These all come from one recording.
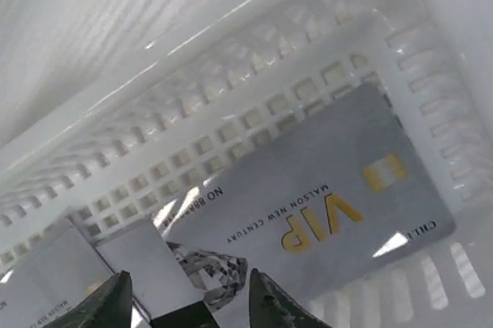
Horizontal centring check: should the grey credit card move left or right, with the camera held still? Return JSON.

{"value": "left"}

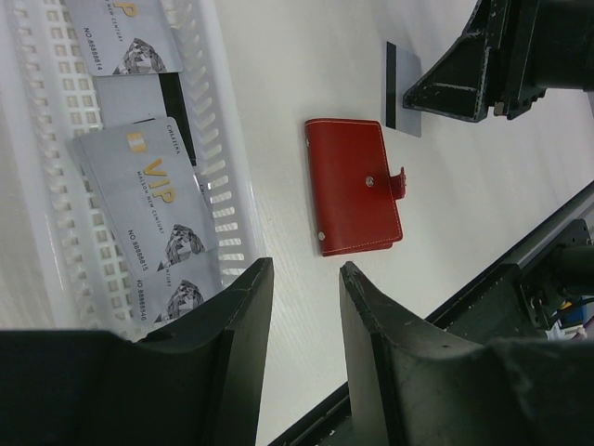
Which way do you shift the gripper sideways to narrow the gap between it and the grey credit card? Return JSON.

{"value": "left"}

